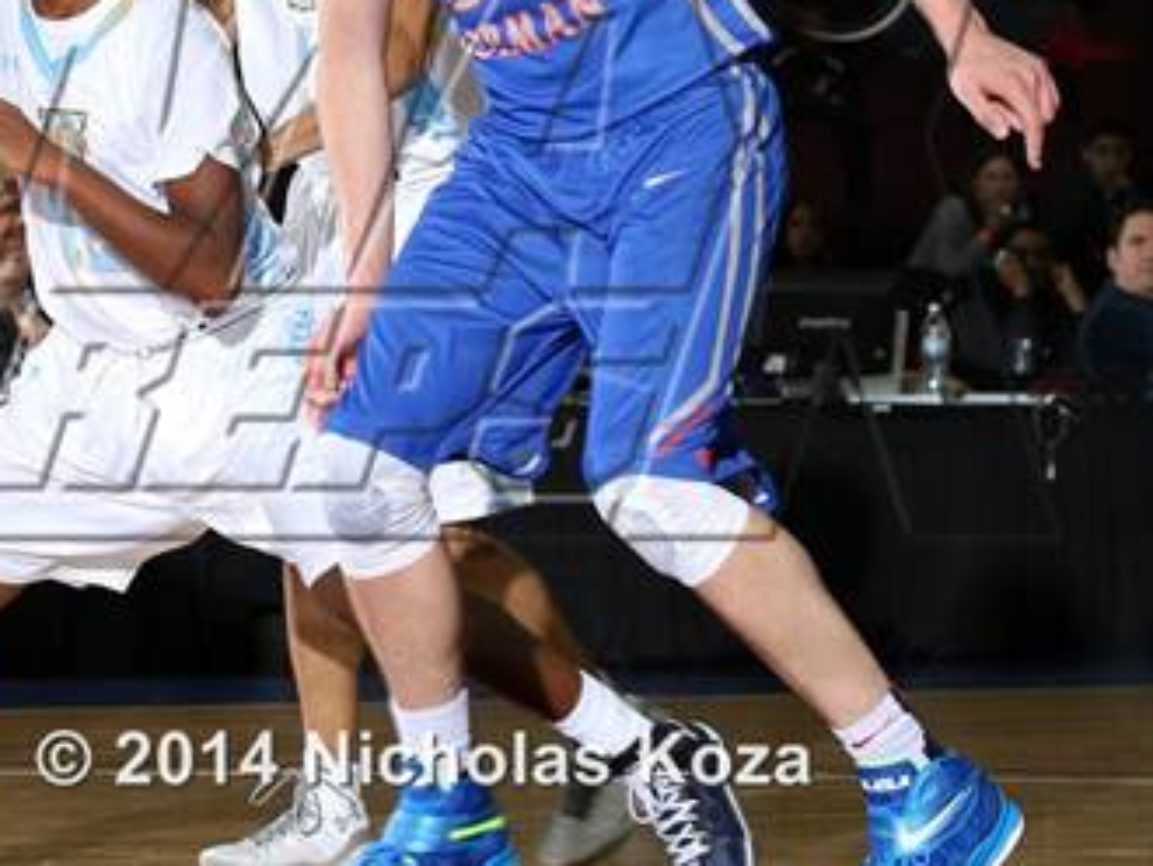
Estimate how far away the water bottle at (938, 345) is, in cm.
1235.9
